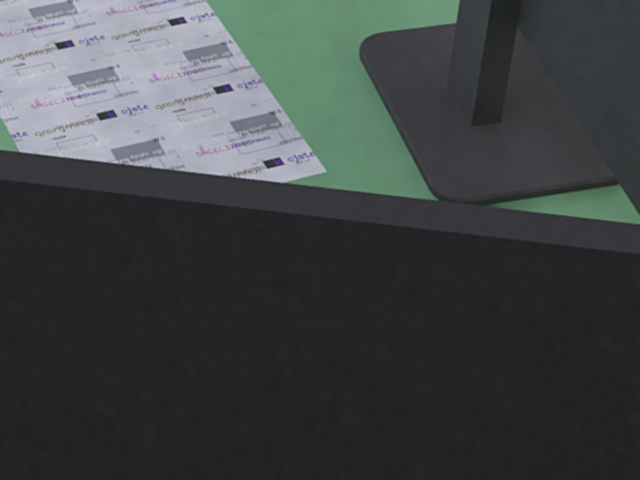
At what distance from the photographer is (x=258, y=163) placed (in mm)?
1383

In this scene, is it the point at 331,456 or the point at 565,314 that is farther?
the point at 331,456

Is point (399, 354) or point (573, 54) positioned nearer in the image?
point (399, 354)

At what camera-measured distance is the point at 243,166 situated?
1.379m

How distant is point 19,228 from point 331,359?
15.7cm

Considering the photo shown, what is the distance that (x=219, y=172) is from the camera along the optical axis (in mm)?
1371

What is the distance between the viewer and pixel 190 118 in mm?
1418

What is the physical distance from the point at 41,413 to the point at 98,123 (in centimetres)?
54.5

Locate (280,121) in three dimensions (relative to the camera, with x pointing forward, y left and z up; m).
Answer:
(1.423, 0.031, 0.093)

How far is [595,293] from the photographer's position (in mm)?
802

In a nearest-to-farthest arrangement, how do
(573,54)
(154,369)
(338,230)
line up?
1. (338,230)
2. (154,369)
3. (573,54)

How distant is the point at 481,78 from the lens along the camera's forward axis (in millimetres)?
1388

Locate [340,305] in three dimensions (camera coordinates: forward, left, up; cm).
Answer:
(82.2, -0.9, -3.0)

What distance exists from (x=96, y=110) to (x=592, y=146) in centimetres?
38.9

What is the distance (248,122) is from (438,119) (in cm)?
15.0

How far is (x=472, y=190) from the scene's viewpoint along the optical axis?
1.361m

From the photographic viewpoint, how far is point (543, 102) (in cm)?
145.0
